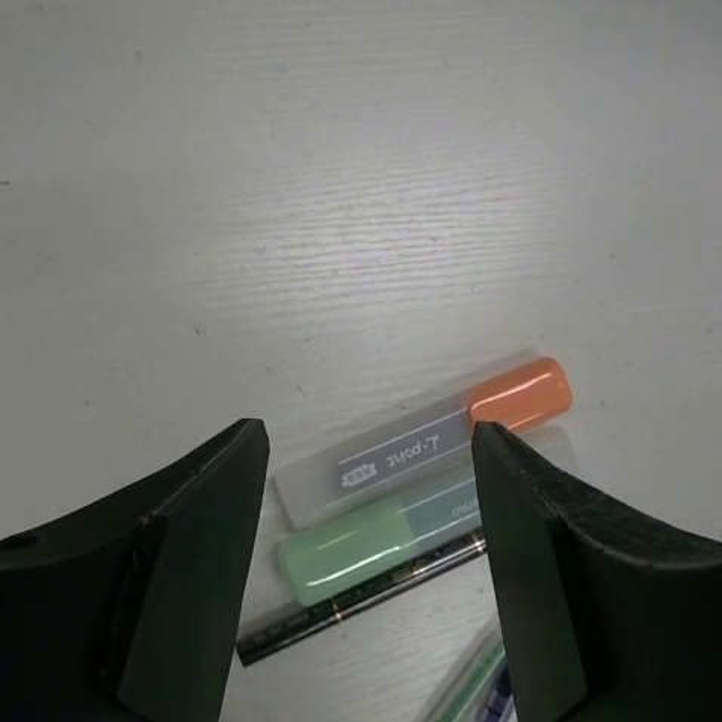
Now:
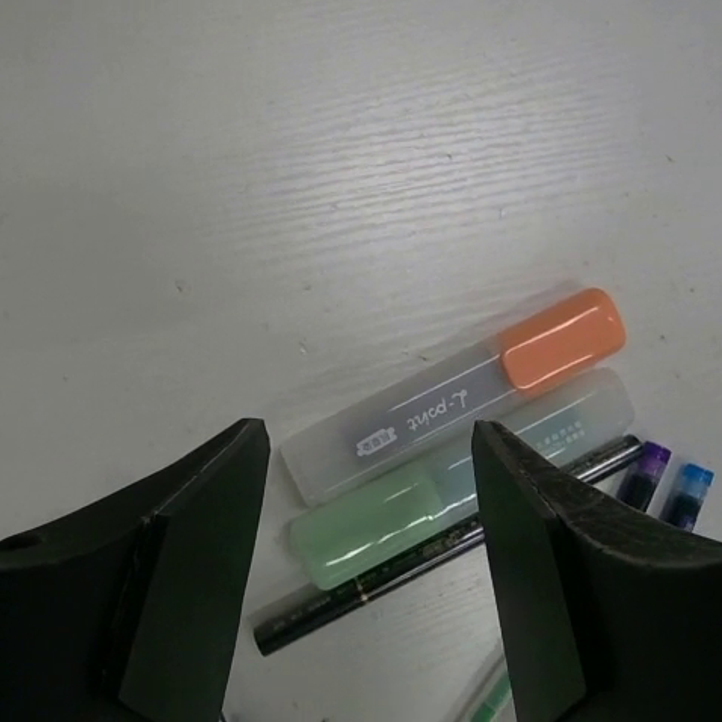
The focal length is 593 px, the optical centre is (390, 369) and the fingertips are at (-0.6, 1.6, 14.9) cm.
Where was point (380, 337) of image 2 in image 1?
[366, 386]
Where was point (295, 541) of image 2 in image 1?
[282, 561]
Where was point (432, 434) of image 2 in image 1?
[408, 471]
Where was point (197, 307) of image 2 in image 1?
[210, 349]
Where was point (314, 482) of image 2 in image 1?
[302, 508]
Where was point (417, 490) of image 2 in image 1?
[392, 521]
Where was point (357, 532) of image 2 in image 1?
[337, 556]
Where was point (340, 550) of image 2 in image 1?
[322, 572]
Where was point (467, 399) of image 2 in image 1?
[438, 443]
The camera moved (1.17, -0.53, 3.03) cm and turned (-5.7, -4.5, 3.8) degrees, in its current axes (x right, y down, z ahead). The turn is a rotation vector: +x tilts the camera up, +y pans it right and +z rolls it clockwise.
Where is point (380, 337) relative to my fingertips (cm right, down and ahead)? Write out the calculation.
Match in image 1: (366, 386)
Lens distortion: small
Corrected for the turn = (366, 386) rotated by (5.7, 4.5, -3.8) degrees = (412, 327)
Disparity in x = 412 - 380 = 32 px
Pixels from centre = 412 - 390 = 22 px
Depth = (focal length * move right - pixels from centre * move ahead) / disparity = (593 * 1.17 - 22 * 3.03) / 32 = (693.81 - 66.66) / 32 = 627.15 / 32 = 19.6 cm
Right of the camera = (x - centre x) * depth / focal length = (380 - 390) * 19.6 / 593 = -0.3 cm
Down from the camera = (y - centre y) * depth / focal length = (337 - 369) * 19.6 / 593 = -1.1 cm
Offset = (right, down, depth) - fingertips = (-0.3, -1.1, 19.6) - (-0.6, 1.6, 14.9) = (0.3, -2.7, 4.7) cm
Is that point where the fingertips would close? no
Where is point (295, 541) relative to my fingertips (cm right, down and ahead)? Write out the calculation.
Match in image 1: (282, 561)
Lens distortion: small
Corrected for the turn = (282, 561) rotated by (5.7, 4.5, -3.8) degrees = (342, 501)
Disparity in x = 342 - 295 = 47 px
Pixels from centre = 342 - 390 = -48 px
Depth = (focal length * move right - pixels from centre * move ahead) / disparity = (593 * 1.17 - (-48) * 3.03) / 47 = (693.81 - (-145.44)) / 47 = 839.25 / 47 = 17.9 cm
Right of the camera = (x - centre x) * depth / focal length = (295 - 390) * 17.9 / 593 = -2.9 cm
Down from the camera = (y - centre y) * depth / focal length = (541 - 369) * 17.9 / 593 = 5.2 cm
Offset = (right, down, depth) - fingertips = (-2.9, 5.2, 17.9) - (-0.6, 1.6, 14.9) = (-2.3, 3.6, 3.0) cm
Is that point where the fingertips would close? no
